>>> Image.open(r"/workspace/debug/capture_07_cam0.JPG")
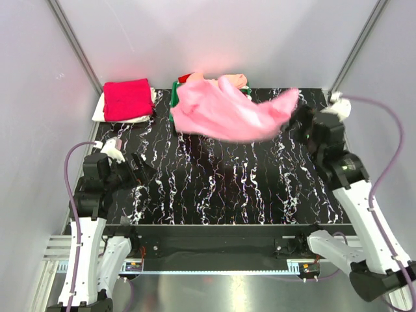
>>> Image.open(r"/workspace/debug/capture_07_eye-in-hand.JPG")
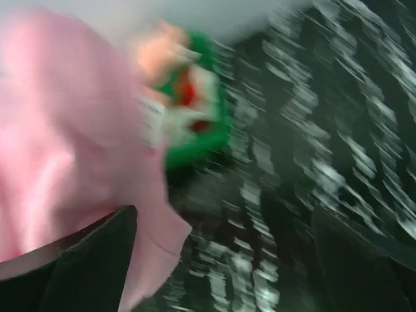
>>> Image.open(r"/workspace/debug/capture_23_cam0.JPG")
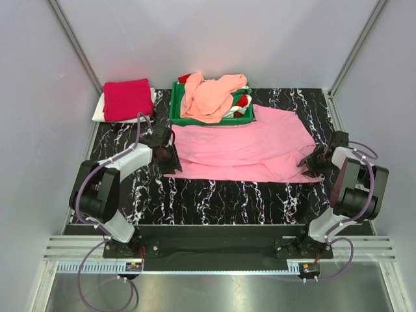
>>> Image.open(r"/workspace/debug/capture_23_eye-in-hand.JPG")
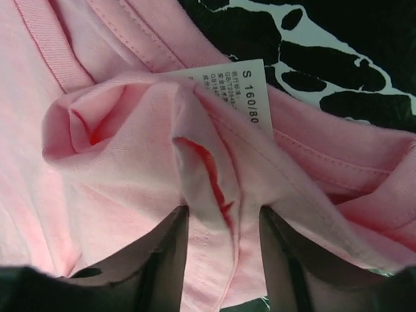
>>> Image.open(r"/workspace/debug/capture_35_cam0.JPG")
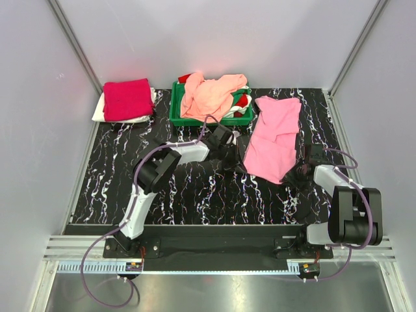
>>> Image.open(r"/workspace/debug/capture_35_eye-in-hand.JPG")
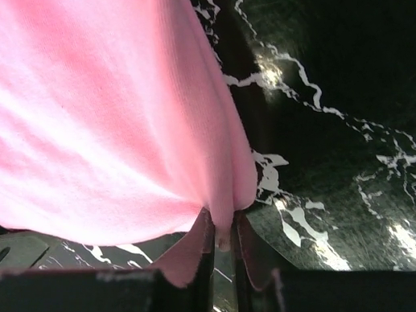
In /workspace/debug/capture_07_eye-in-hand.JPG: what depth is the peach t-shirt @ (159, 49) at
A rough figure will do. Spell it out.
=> five hundred twenty-five millimetres
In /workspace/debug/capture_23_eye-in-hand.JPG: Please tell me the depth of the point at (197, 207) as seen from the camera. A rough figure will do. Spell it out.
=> one hundred forty-nine millimetres
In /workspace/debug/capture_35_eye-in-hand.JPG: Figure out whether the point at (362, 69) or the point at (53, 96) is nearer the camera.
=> the point at (362, 69)
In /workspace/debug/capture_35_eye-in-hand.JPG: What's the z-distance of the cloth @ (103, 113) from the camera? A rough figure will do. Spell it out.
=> one hundred forty millimetres
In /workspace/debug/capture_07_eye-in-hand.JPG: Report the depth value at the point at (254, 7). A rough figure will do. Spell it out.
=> five hundred eighty-nine millimetres
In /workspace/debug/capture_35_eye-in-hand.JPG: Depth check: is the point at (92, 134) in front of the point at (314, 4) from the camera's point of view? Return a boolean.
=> false
